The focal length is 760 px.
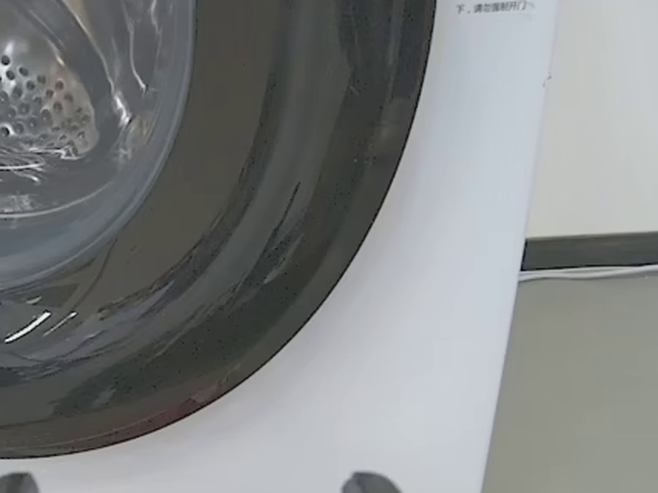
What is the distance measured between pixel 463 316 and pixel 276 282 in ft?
0.358

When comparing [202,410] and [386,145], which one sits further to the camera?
[202,410]

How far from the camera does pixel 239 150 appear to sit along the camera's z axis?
342 millimetres

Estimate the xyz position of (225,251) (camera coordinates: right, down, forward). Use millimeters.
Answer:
(-48, 3, 363)

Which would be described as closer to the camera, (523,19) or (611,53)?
(523,19)

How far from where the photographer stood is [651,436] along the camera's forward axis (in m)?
0.743

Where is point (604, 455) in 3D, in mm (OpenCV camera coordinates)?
(247, 191, 723)

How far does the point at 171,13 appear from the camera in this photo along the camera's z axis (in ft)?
1.118

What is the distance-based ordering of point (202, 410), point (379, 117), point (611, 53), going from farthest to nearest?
point (611, 53) > point (202, 410) > point (379, 117)

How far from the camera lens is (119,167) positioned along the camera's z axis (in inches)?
15.06

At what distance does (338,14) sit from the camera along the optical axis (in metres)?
0.309

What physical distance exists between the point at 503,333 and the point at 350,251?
0.118 m

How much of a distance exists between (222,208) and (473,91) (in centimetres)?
12.0

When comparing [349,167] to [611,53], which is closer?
[349,167]

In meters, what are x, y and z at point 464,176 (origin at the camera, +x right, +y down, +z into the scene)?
(0.061, -0.031, 0.379)

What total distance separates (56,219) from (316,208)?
0.485 feet

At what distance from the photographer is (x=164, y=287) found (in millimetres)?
376

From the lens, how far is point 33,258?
395 mm

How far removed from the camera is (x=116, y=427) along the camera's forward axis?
0.412 meters

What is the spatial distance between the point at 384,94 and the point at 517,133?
80 mm

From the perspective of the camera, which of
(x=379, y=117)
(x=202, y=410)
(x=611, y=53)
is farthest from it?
(x=611, y=53)

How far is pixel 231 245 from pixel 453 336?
5.36 inches

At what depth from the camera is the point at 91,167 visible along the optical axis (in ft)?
1.286
